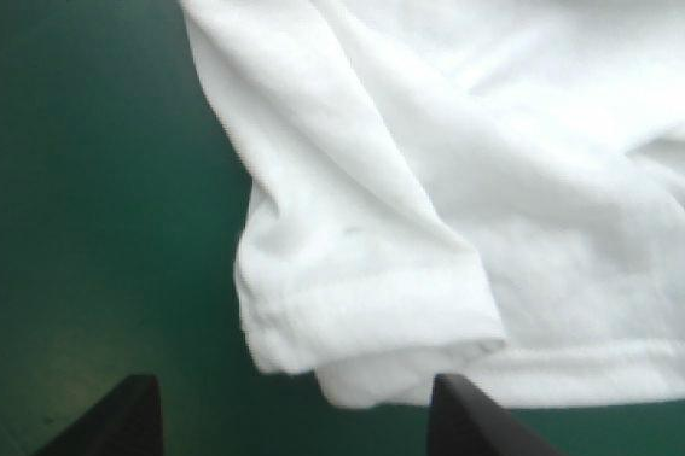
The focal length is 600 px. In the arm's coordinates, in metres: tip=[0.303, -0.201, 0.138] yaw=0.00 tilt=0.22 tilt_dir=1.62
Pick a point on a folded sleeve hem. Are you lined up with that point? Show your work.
Folded sleeve hem: pixel (377, 327)
Where the gripper would land: (300, 357)
Gap right in the image ≈ 0.020 m
Gap up in the image ≈ 0.008 m
Image right, in the arm's axes = (cos(yaw), sin(yaw)) = (cos(0.00), sin(0.00)) = (1.000, 0.000)
Image up, in the arm's axes = (-sin(yaw), cos(yaw)) = (0.000, 1.000)
Move = gap right × image right + gap up × image up = 0.020 × (1.000, 0.000) + 0.008 × (0.000, 1.000) = (0.020, 0.008) m
Target = tip + move = (0.303, -0.201) + (0.020, 0.008) = (0.323, -0.193) m
Distance to move = √(0.020² + 0.008²) = 0.022 m
Lined up (within 0.02 m)? 0.022 ≥ 0.02, so no
